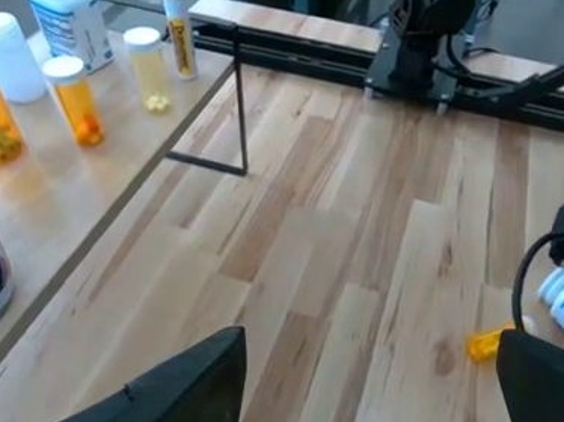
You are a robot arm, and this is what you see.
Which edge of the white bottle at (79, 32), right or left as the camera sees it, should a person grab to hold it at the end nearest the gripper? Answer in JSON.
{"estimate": "right"}

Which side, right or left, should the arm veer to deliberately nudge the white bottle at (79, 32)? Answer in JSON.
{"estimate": "left"}

